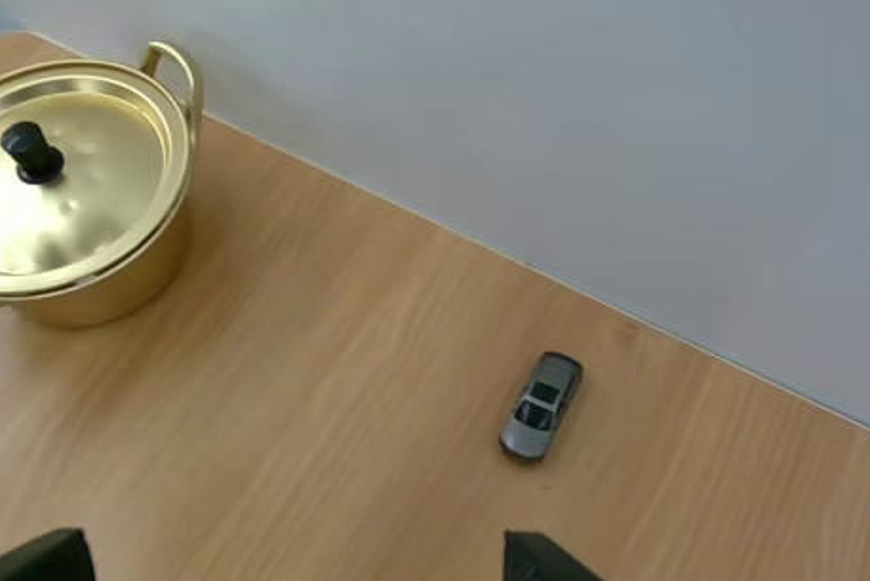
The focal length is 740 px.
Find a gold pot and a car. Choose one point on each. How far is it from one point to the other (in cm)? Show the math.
Gold pot: pixel (65, 229), depth ≈ 40.3 cm
Car: pixel (526, 437), depth ≈ 39.6 cm
Difference in the image plane ≈ 27.5 cm
Depth difference = 40.3 - 39.6 = 0.7 cm
Straight-line distance = √(difference in the image plane² + depth difference²) = √(27.5² + 0.7²) = 27.5 cm
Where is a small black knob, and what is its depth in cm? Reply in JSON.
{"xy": [40, 162], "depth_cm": 40.5}
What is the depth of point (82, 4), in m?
0.513
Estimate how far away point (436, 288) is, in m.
0.459
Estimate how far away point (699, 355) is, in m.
0.428
